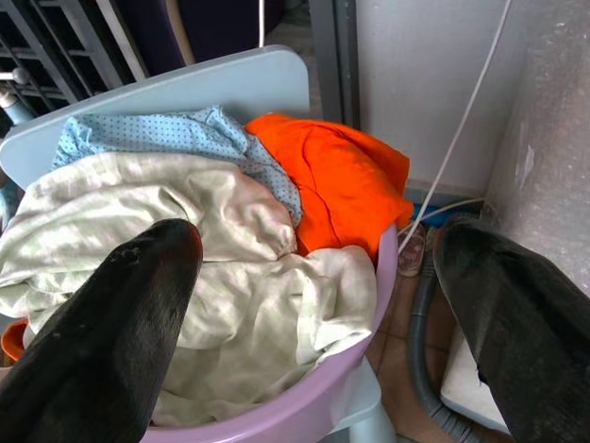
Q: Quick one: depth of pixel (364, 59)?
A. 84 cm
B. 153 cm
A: A
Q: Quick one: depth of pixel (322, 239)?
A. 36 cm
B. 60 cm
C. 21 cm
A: A
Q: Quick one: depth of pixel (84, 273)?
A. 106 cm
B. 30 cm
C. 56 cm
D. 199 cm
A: B
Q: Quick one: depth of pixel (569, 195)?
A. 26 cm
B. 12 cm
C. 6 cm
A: A
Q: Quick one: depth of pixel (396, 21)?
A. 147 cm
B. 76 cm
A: B
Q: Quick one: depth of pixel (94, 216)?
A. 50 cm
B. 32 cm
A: B
